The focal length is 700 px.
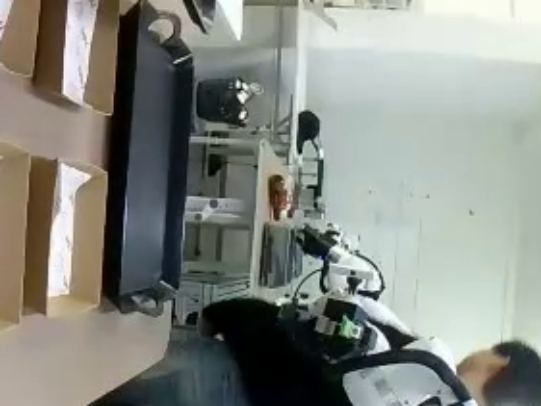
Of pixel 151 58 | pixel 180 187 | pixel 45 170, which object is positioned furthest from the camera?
pixel 180 187

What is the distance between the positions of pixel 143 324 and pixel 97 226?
0.252 meters

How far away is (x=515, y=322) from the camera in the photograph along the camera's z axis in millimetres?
4884

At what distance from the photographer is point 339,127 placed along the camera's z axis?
16.113ft

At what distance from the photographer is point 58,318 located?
67.9 cm

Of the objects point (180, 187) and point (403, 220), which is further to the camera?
point (403, 220)

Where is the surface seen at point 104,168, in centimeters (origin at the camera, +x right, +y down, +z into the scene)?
(-19.2, -4.3, 80.2)

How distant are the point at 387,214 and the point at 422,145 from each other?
556 millimetres

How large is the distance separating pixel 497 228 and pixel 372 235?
93.6 centimetres

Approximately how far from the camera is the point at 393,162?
4924 millimetres

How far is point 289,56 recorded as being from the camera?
12.928 ft

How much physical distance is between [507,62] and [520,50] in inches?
5.33

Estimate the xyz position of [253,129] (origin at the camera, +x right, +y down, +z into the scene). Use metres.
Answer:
(-0.092, -0.412, 3.906)

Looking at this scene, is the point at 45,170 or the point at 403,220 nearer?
the point at 45,170

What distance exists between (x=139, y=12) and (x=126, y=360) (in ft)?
1.484

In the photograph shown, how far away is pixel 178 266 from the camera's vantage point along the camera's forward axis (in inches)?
42.19

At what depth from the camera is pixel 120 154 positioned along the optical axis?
80.7 centimetres

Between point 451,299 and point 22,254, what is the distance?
466.4cm

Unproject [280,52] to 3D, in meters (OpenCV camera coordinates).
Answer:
(0.065, -0.867, 3.969)

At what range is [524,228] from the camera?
4.835 m

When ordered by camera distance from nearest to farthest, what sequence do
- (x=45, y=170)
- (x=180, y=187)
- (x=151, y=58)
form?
(x=45, y=170) → (x=151, y=58) → (x=180, y=187)

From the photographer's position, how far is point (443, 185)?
4916 millimetres
